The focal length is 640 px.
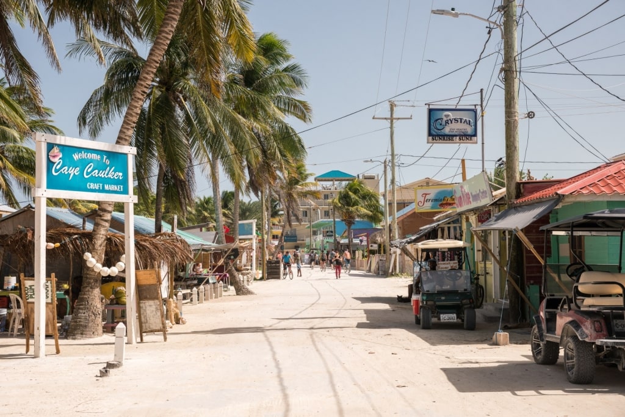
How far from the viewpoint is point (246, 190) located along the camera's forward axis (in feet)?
108

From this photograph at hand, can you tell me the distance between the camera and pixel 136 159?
73.3 feet

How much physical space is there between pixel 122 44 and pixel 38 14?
11.7 ft

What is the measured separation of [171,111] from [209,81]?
6516 mm

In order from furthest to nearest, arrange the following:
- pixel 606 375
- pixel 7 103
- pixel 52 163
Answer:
pixel 7 103 → pixel 52 163 → pixel 606 375

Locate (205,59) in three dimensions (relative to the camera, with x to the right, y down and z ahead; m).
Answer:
(-2.65, -3.70, 15.88)

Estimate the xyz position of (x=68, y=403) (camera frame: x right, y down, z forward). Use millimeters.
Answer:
(-2968, 2372, 7762)

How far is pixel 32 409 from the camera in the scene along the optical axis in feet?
24.6

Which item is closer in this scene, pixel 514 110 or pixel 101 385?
pixel 101 385

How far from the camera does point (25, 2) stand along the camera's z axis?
16.2 metres

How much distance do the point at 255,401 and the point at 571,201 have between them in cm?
733

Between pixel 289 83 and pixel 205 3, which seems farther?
pixel 289 83

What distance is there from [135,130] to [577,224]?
16.1 metres

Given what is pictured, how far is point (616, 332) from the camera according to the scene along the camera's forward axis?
26.4 feet

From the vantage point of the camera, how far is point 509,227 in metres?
12.2

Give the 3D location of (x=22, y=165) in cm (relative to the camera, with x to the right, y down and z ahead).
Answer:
(-1251, -184, 2755)

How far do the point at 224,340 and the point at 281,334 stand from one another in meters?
1.33

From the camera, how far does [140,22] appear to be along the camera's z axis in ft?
62.3

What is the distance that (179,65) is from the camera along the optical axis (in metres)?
23.5

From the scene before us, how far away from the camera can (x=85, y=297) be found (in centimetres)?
1391

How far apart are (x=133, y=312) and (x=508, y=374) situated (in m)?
7.73

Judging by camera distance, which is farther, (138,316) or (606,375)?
(138,316)

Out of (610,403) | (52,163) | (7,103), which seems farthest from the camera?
(7,103)
